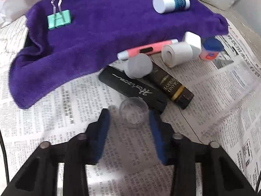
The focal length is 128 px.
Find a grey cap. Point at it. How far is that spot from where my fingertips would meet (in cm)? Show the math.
Where the fingertips would meet: at (129, 113), depth ≈ 13.1 cm
Grey cap: at (138, 66), depth ≈ 12.6 cm
Forward = object depth - fingertip depth = 12.6 - 13.1 = -0.5 cm
Right of the fingertips ≈ 0.9 cm
Down from the fingertips ≈ -4.8 cm
Total distance = sqrt(forward^2 + right^2 + down^2) = sqrt((-0.5)^2 + 0.9^2 + (-4.8)^2) = 4.9 cm
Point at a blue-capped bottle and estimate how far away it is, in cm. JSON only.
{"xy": [211, 49], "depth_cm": 14.9}
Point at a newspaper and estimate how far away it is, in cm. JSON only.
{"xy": [224, 101], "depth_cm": 13.6}
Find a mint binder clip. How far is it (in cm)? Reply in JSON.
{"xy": [59, 18], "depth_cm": 18.1}
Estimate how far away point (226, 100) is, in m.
0.137
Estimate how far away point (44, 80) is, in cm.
12.4
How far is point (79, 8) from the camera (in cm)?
21.8
